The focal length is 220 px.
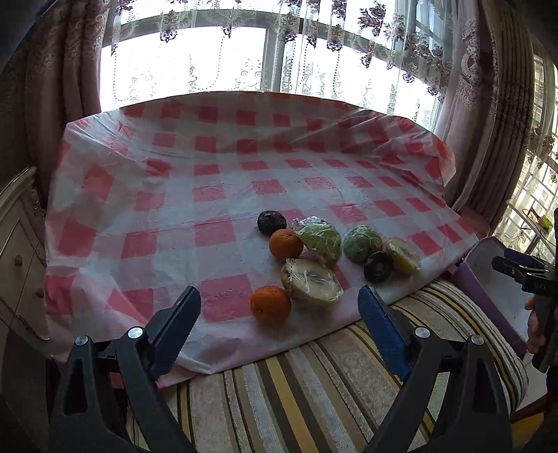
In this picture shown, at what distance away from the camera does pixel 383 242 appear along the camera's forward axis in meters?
0.315

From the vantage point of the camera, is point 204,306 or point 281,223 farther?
point 281,223

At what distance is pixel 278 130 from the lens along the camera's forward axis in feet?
1.965

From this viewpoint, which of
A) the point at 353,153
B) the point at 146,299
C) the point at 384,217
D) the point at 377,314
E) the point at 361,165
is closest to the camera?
the point at 377,314

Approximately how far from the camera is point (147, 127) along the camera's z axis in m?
0.438

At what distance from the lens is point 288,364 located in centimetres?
16.2

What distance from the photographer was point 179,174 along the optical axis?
42.0cm

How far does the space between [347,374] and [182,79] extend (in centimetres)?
78.6

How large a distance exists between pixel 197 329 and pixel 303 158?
50.0 cm

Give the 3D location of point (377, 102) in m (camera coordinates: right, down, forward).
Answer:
(0.440, -0.583, 0.771)

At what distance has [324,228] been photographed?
24.1 cm

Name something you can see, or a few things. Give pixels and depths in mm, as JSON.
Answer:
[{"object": "checked cloth", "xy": [216, 195], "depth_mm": 371}]

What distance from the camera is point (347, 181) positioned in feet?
1.550

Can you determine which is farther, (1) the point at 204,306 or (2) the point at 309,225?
(2) the point at 309,225

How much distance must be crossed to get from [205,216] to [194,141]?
11.66 inches

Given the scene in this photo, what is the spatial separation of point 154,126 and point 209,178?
257mm

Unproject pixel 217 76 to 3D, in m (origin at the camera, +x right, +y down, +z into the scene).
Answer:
(-0.204, -0.506, 0.546)

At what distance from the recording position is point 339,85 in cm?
68.2
